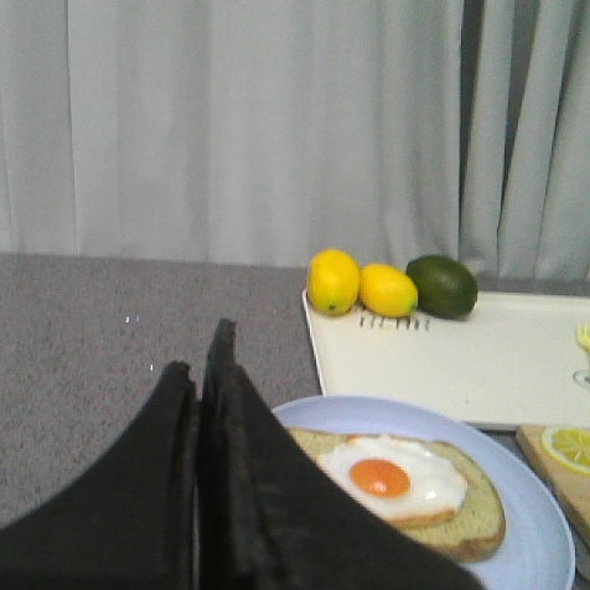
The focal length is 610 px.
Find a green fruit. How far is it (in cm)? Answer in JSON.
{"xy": [445, 281], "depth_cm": 69.2}
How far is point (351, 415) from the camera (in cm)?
51.3
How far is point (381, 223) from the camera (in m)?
0.823
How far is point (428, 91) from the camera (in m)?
0.746
